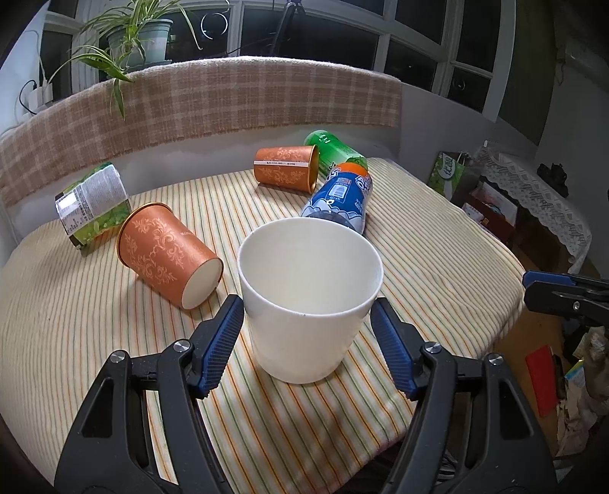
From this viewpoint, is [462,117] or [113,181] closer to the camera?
[113,181]

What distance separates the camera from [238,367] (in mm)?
153

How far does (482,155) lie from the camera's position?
2.681 ft

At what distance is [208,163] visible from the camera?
1.257 ft

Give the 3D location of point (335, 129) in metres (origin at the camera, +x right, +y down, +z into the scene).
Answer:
(0.064, -0.236, 0.459)

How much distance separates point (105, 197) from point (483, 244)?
1.787ft

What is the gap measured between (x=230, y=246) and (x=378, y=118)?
17.76 inches

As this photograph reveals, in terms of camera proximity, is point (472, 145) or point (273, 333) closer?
point (273, 333)

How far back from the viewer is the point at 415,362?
6.7 centimetres

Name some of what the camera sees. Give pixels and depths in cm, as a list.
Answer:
- striped table (419, 243): 28.9 cm
- white cup (309, 300): 16.2 cm

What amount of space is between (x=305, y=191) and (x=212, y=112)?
0.208 m

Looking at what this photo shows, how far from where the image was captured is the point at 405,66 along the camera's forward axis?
1.187 meters

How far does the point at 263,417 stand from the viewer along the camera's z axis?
0.127m

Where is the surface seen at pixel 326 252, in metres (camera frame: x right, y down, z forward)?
(0.013, 0.008, 0.147)

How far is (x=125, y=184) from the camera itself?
1.042ft

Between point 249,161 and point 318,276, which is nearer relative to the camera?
point 318,276

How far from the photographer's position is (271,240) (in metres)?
0.136

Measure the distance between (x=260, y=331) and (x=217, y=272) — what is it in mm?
100
